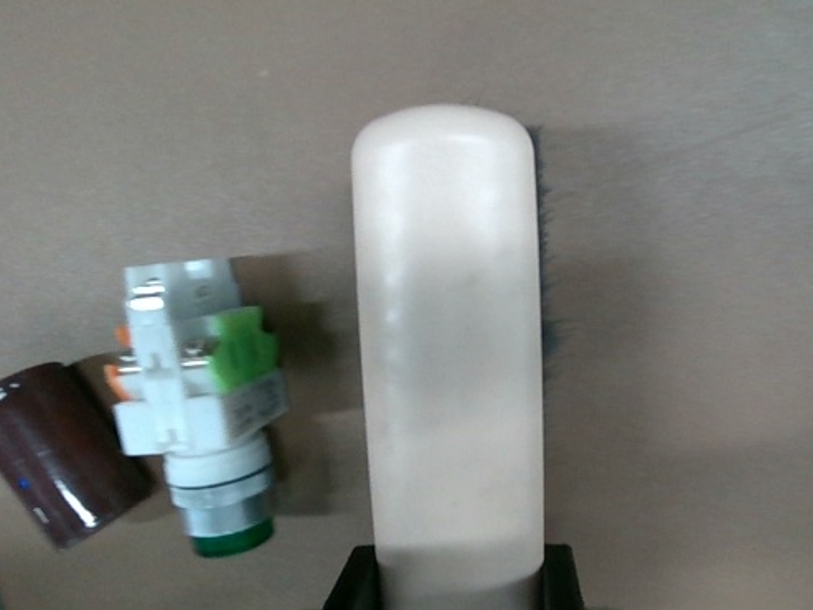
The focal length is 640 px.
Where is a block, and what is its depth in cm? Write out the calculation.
Position in the image: (56, 449)
Edges: (8, 377), (109, 522)
Size in pixels = sqrt((109 - 8)**2 + (522 - 377)**2) = 177 px
Real size ~ 4.8 cm
Depth = focal length * real size / size in pixels = 640 * 4.8 / 177 = 17.4 cm
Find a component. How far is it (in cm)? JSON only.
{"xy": [195, 398], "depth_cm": 15.3}
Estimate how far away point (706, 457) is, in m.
0.177
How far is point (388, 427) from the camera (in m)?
0.131
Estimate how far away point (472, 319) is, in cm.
12.4
